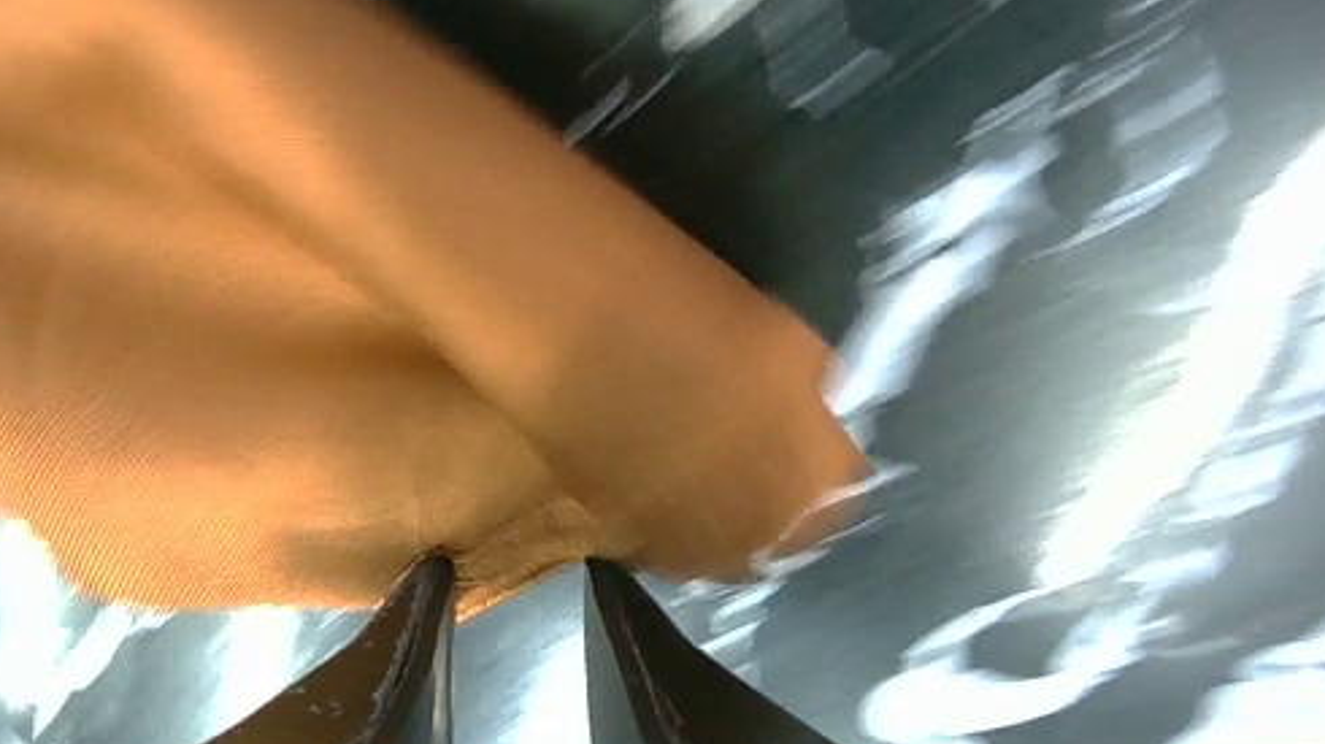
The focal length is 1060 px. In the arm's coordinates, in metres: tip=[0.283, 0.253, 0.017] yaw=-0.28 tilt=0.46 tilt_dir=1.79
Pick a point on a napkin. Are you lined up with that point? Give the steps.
Napkin: pixel (198, 301)
Spot straight below the gripper: (517, 582)
Gap right in the picture: about -0.034 m
Gap up in the picture: about 0.043 m
Picture right, in the arm's axes = (cos(yaw), sin(yaw)) = (cos(-0.28), sin(-0.28)) = (0.961, -0.276)
Picture up, in the arm's axes = (-sin(yaw), cos(yaw)) = (0.276, 0.961)
Move = gap right * picture right + gap up * picture up = -0.034 * (0.961, -0.276) + 0.043 * (0.276, 0.961) = (-0.021, 0.051) m
Target = tip + move = (0.283, 0.253) + (-0.021, 0.051) = (0.262, 0.304) m
Length of the move = sqrt((-0.021)^2 + 0.051^2) = 0.055 m
Lined up (within 0.02 m)? 0.055 >= 0.02, so no
